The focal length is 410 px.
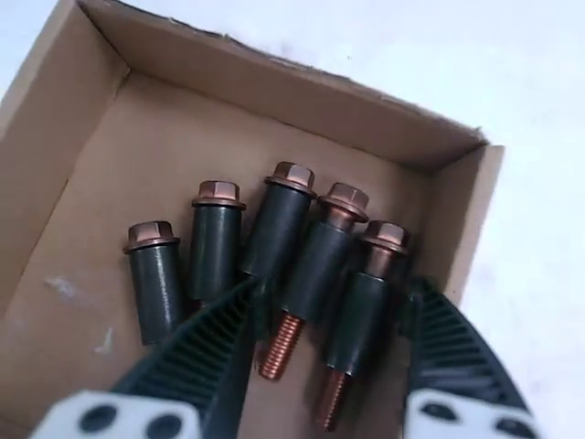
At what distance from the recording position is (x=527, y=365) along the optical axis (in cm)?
15.9

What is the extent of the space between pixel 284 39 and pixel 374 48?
0.125 feet

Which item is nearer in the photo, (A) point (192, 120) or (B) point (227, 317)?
(B) point (227, 317)

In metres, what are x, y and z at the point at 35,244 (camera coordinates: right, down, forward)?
(-0.105, 0.010, 0.165)

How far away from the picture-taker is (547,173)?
0.17m

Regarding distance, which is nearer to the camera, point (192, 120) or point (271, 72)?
point (271, 72)

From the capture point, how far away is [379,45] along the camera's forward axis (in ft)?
0.57

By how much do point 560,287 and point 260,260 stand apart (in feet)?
0.39

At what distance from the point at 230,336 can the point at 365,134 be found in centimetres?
9.3

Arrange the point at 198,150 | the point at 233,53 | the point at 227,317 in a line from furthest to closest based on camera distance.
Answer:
the point at 198,150 > the point at 233,53 > the point at 227,317

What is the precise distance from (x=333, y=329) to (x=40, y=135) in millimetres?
128

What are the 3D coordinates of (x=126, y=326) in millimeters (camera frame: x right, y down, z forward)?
(-67, 41, 161)

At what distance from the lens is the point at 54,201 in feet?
0.55

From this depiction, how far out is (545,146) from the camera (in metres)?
0.17

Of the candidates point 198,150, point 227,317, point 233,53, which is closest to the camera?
point 227,317

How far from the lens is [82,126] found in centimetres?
16.6

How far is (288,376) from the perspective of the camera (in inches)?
6.25

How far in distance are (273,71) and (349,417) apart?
0.421ft

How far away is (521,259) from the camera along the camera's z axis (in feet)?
0.54

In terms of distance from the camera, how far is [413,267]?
0.521ft

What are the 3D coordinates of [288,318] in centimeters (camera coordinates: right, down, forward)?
(-0.4, 3.5, 14.8)

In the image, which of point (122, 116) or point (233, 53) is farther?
point (122, 116)

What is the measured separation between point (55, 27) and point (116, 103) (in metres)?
0.04
